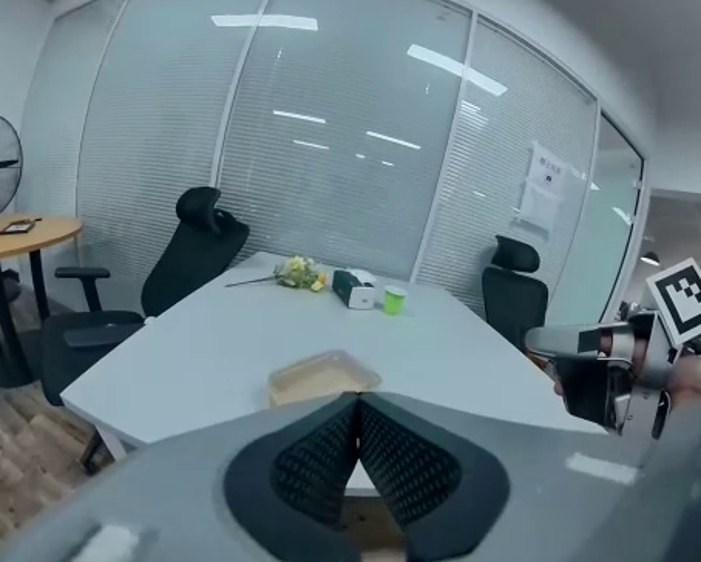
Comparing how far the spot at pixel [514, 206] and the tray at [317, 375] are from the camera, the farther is the spot at pixel [514, 206].
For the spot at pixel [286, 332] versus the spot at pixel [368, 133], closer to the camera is the spot at pixel [286, 332].
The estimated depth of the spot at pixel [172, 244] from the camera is 89.8 cm.
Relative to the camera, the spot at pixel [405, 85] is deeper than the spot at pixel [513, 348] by 25.3 cm.
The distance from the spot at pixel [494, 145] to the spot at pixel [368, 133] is 68.8 cm.
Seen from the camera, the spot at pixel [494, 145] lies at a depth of 102.0 cm.
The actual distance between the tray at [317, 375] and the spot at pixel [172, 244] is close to 98.7 cm.
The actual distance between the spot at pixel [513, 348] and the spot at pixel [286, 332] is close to 70.2 cm.
